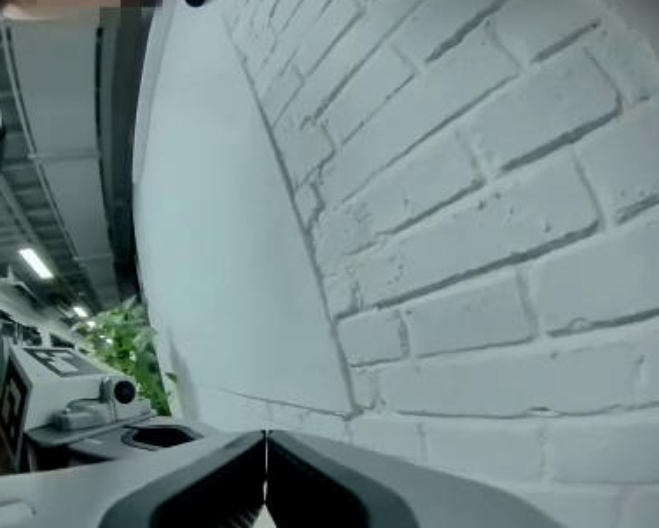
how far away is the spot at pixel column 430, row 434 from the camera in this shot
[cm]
24.0 centimeters
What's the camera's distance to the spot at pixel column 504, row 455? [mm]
184 millimeters
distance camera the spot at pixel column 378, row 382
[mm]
290 millimeters
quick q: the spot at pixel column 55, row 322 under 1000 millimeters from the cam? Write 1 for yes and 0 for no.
0
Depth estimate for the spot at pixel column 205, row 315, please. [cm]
74.7 centimeters
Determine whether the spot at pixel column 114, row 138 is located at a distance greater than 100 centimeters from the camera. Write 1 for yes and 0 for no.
1
